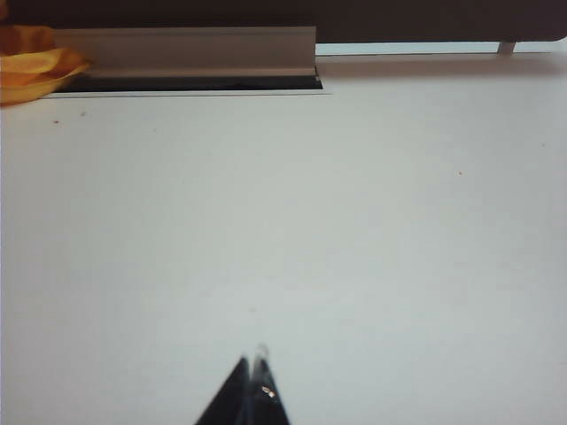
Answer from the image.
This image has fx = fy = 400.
Any idea how far the point at (30, 170) is from the point at (229, 147)? I need it in millimeters. About 183 millimeters
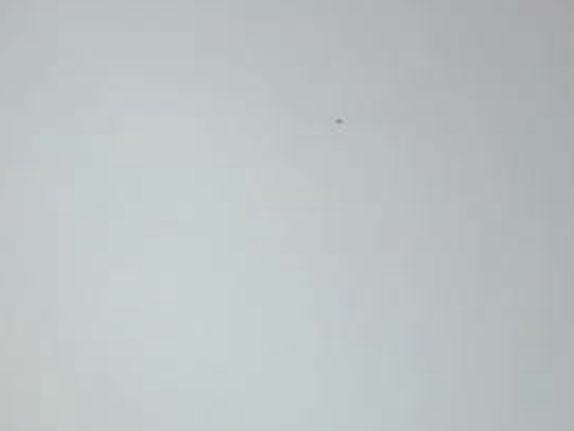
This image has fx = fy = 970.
Any idea how far the point at (148, 414) is from the point at (402, 39)? I need it in millimeters. About 230 millimeters
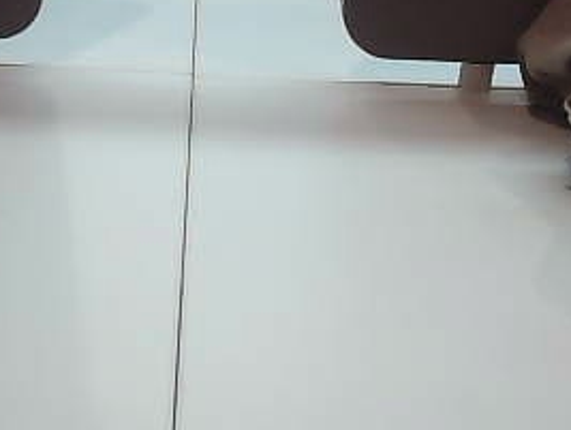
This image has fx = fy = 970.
Any idea how far the point at (105, 362) is from the point at (86, 268)? I need it in millimeters. About 76 millimeters
